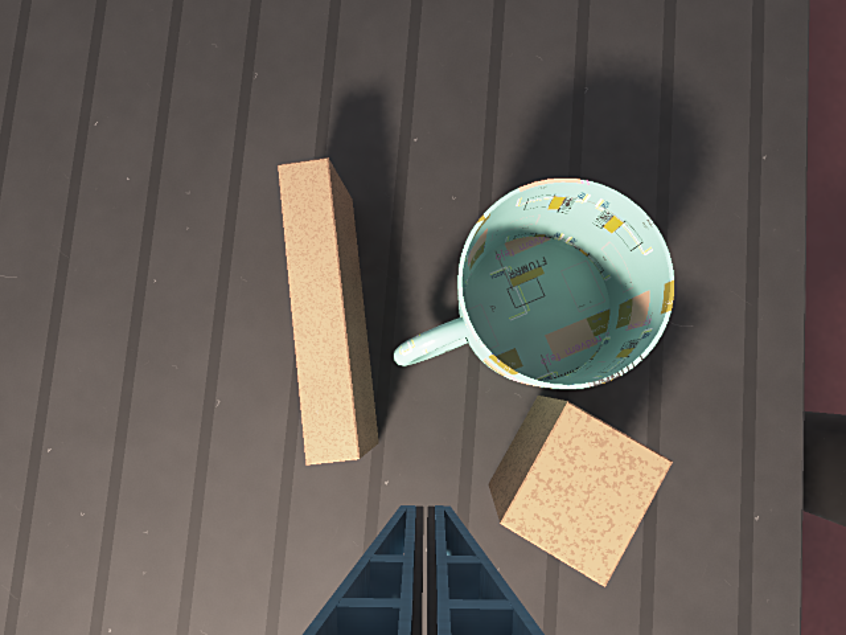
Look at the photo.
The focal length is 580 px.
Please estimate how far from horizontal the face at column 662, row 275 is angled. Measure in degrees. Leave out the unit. 89
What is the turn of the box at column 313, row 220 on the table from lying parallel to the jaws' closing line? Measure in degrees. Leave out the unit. 83
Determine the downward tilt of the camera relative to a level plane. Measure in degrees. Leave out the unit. 83
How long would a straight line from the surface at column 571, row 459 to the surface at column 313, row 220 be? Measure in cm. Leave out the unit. 17.2
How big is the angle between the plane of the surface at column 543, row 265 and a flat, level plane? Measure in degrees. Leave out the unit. 0
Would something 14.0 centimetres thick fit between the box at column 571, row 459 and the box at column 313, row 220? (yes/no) no
